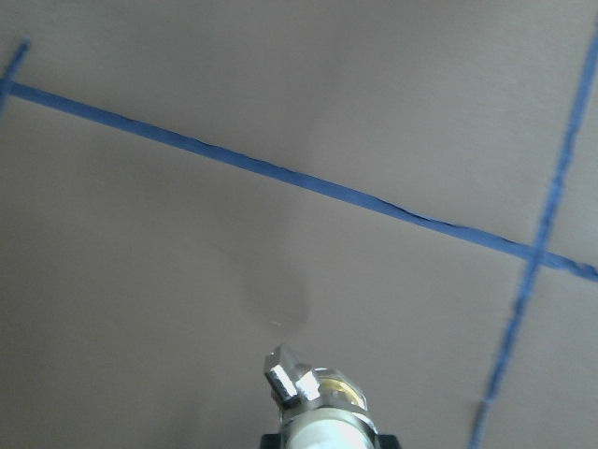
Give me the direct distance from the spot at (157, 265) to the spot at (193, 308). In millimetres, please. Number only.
39
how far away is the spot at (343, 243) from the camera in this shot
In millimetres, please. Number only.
300
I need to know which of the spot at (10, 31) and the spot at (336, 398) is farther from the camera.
spot at (10, 31)
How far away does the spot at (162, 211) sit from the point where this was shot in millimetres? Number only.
303
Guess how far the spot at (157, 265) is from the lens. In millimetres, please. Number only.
300
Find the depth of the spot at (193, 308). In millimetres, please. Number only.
297
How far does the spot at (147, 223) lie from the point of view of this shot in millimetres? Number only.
303
